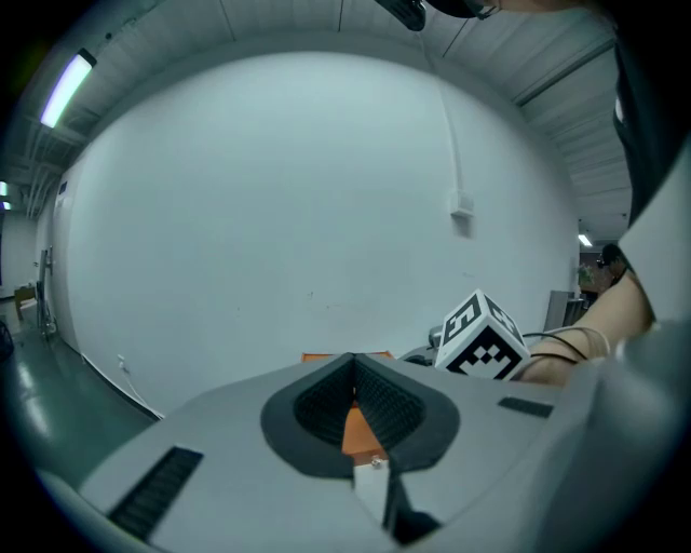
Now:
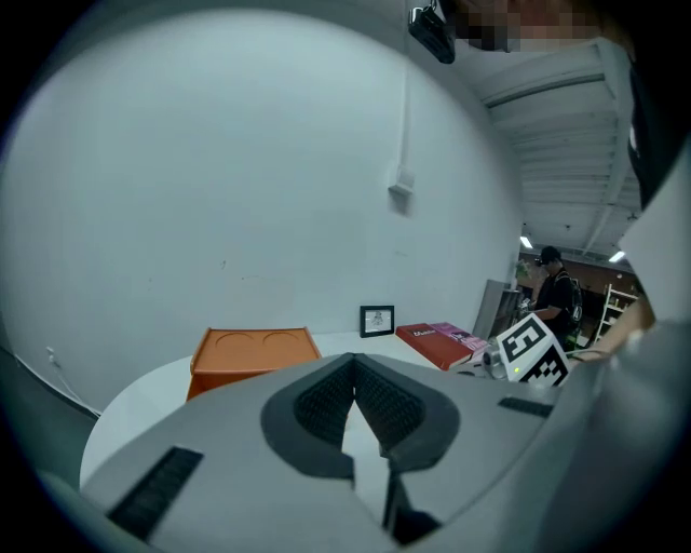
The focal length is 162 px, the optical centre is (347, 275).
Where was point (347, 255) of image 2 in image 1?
[419, 282]
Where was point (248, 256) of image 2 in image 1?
[333, 288]
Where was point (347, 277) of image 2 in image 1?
[420, 302]
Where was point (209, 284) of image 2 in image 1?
[297, 313]
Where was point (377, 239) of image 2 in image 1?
[445, 264]
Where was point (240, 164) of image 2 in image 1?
[319, 207]
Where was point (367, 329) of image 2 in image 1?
hidden
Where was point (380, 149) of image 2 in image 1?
[438, 178]
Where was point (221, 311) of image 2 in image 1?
[307, 337]
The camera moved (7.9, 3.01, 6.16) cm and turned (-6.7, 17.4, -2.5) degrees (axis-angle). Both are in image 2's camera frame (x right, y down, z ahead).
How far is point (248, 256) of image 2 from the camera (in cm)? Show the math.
In image 1: (333, 288)
Lens distortion: too large to triangulate
Estimated depth ≈ 41.3 cm
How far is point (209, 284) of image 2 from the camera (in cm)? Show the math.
In image 1: (297, 313)
Lens distortion: too large to triangulate
Estimated depth ≈ 38.0 cm
